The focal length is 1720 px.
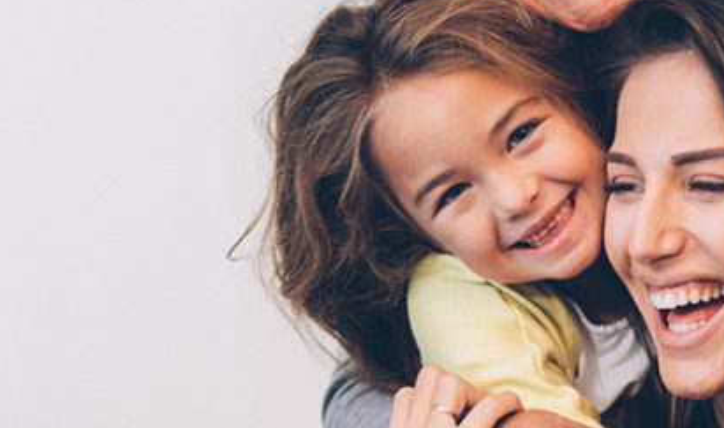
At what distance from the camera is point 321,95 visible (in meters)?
1.52

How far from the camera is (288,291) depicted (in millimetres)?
1564

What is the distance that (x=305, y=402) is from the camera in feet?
11.8

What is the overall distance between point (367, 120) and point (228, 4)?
208 cm

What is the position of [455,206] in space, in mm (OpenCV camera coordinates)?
(80, -6, 1473)

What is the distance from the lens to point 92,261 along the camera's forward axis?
382cm

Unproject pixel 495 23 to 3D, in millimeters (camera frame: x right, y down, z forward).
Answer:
(113, -161, 1447)

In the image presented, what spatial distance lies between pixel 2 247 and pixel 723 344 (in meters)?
2.80

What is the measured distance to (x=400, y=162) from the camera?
148cm

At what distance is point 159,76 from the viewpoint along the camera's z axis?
3.66 metres

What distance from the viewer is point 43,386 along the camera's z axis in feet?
12.9

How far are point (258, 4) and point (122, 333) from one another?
83cm

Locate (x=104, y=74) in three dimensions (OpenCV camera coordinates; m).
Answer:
(-0.55, -0.30, 3.71)

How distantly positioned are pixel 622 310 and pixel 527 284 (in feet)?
0.29

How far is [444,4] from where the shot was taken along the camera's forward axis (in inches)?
57.5

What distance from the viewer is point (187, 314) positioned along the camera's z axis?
148 inches

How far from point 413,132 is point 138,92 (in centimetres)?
230

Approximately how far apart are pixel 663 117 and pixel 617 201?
83 mm
